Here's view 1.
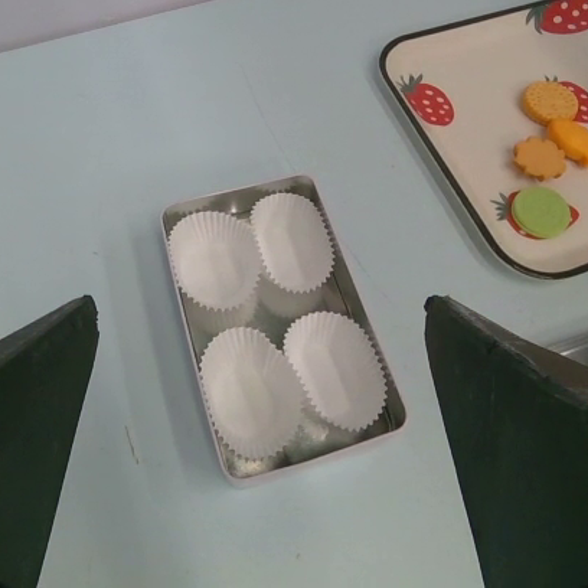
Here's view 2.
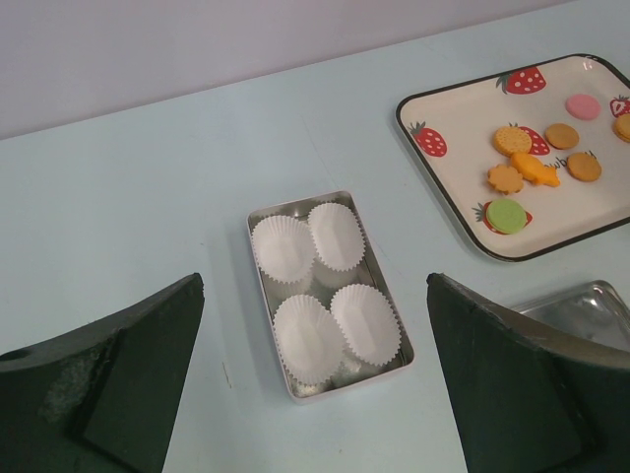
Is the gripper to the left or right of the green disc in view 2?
Left
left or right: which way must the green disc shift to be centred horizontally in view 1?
Left
